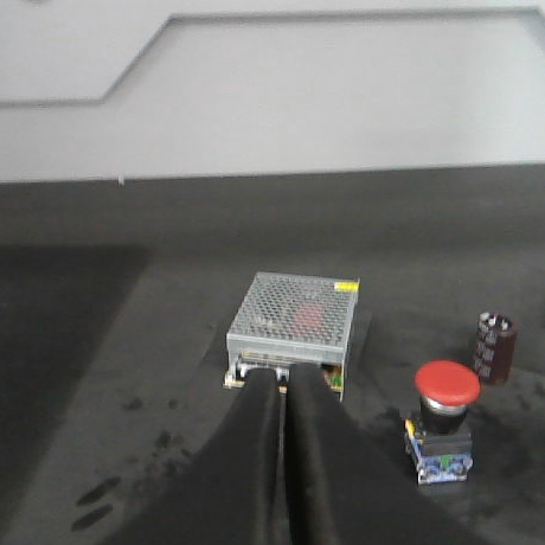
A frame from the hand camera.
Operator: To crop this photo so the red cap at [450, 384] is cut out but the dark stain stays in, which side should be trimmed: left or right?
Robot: Right.
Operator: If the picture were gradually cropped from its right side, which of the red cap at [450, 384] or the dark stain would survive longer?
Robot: The dark stain.
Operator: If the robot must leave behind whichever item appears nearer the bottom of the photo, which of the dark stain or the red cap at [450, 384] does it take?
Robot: The red cap.
